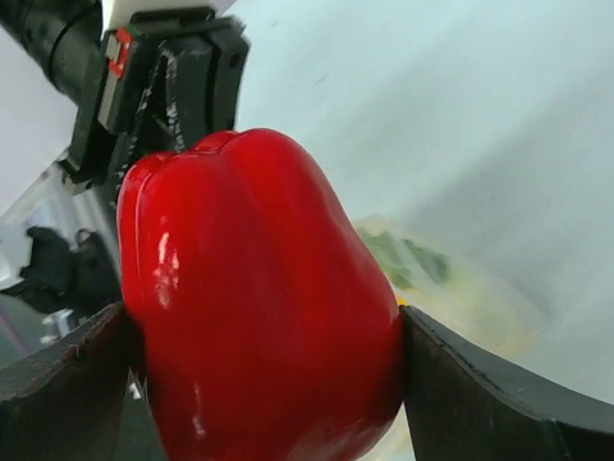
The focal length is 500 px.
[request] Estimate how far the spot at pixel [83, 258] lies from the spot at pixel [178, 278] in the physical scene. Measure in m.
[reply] It's about 0.612 m.
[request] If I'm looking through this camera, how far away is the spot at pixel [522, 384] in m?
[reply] Looks like 0.088 m.
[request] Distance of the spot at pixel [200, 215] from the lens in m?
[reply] It's about 0.112 m away.
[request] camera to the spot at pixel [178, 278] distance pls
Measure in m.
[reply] I'd estimate 0.108 m.
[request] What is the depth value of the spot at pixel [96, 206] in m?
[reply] Around 0.740 m.
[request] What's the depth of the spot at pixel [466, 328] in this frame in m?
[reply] Its depth is about 0.445 m.
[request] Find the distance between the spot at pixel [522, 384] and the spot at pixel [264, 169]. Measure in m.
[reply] Roughly 0.072 m in a straight line.
